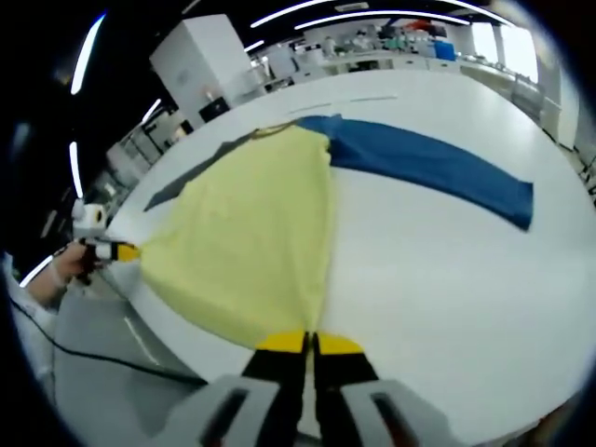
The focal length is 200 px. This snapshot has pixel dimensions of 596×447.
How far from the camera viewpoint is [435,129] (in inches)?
8.84

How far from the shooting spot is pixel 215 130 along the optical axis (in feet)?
2.439

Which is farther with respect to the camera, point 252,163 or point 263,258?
point 252,163

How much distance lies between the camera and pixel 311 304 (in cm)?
13.1

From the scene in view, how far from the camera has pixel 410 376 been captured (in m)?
0.089

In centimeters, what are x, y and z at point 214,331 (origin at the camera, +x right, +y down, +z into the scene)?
(-8.4, 8.4, 14.8)

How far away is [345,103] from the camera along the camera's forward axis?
390 millimetres

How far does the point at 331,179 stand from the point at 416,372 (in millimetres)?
210

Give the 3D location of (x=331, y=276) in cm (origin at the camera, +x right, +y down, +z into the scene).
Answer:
(1.9, 2.9, 15.1)

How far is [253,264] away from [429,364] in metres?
0.162

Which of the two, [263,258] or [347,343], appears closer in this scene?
[347,343]

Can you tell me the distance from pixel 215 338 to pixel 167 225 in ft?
0.869

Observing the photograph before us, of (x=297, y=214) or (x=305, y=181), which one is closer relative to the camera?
(x=297, y=214)

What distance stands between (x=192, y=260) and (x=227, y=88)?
2867 mm

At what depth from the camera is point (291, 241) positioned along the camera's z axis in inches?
6.69

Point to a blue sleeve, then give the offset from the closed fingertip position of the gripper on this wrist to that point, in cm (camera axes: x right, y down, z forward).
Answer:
[438,168], offset (13.9, -13.7, 5.0)

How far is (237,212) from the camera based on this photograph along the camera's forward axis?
0.745 ft

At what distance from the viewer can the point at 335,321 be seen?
0.426 feet
